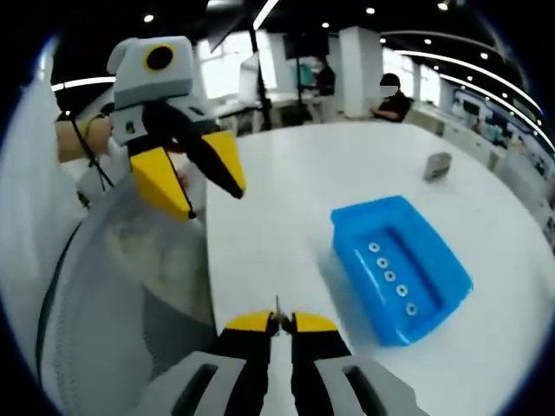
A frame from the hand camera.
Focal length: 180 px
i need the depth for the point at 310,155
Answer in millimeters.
About 459 millimeters.
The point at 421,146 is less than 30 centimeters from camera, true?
No.
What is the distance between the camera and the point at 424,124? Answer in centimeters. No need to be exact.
About 215 centimeters.
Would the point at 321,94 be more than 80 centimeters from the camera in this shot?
Yes.
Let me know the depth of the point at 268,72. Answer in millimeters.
About 2987 millimeters.
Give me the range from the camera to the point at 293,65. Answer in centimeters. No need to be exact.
About 137 centimeters.
